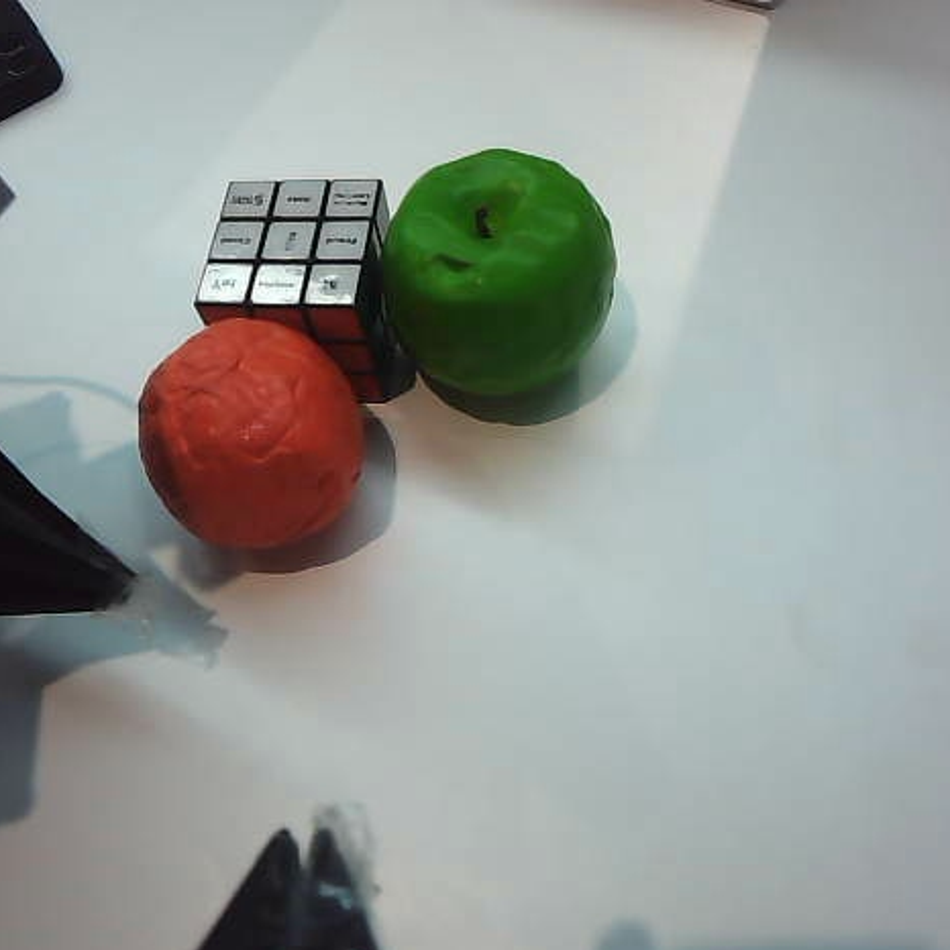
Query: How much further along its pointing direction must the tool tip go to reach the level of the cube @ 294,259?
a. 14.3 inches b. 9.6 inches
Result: b.
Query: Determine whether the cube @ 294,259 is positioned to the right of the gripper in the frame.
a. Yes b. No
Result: b.
